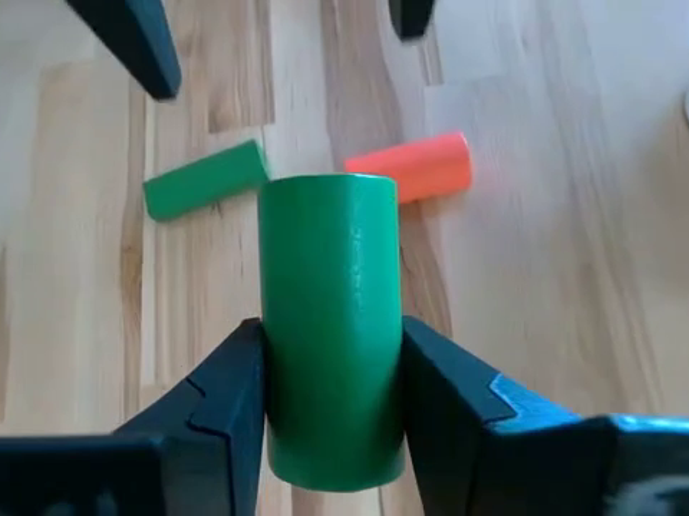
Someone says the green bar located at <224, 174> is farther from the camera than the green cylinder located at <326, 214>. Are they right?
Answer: yes
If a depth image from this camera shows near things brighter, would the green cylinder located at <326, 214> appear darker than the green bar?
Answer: no
